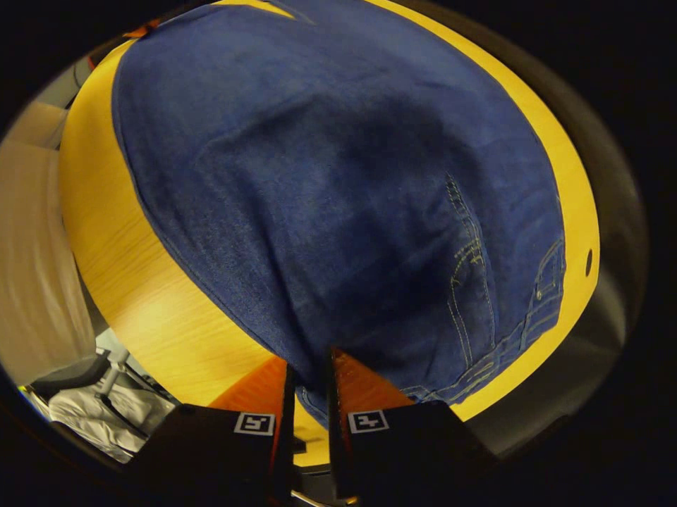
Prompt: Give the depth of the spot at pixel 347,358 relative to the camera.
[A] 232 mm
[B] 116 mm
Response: [B] 116 mm

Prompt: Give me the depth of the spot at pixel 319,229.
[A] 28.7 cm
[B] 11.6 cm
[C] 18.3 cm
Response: [B] 11.6 cm

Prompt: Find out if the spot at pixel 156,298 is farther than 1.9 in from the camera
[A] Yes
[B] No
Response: [A] Yes

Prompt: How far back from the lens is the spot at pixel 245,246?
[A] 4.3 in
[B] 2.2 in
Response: [A] 4.3 in

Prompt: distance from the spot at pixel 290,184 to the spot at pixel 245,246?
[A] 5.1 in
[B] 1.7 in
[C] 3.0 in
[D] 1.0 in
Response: [B] 1.7 in

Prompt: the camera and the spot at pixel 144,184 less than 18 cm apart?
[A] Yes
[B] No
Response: [A] Yes

